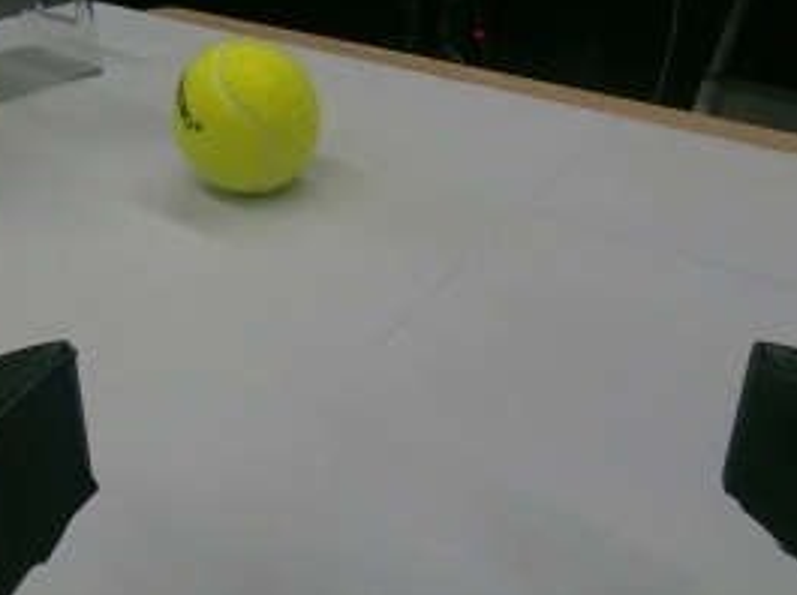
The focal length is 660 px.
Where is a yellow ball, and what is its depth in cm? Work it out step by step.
Pixel: (248, 106)
Edges: (245, 43), (245, 190)
Apparent size = 190 - 43 = 147 px
Physical size ~ 6.0 cm
Depth = focal length * physical size / apparent size = 660 * 6.0 / 147 = 26.9 cm
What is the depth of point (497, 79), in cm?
51.4
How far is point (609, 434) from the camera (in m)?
0.193
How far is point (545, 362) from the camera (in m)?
0.218
